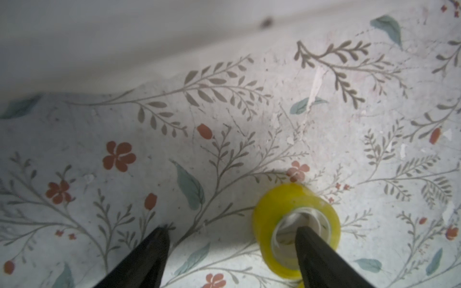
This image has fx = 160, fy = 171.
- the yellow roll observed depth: 0.089 m.
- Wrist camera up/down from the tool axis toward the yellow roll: Up.
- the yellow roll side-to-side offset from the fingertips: Right by 0.033 m.
